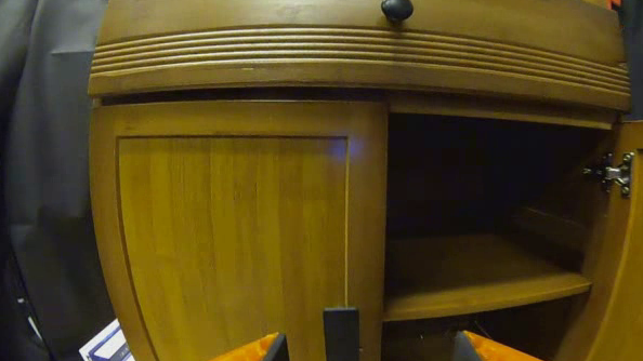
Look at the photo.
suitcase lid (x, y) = suitcase lid not visible
